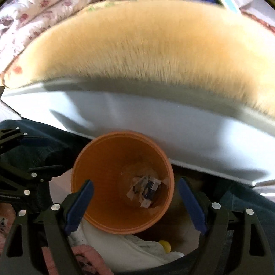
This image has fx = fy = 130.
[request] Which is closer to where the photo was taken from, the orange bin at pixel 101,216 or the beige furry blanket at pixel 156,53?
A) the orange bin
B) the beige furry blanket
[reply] B)
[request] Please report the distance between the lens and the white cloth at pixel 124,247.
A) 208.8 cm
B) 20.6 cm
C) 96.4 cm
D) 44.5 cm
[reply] B)
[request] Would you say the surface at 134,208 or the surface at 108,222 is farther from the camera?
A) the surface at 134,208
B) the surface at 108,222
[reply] A)
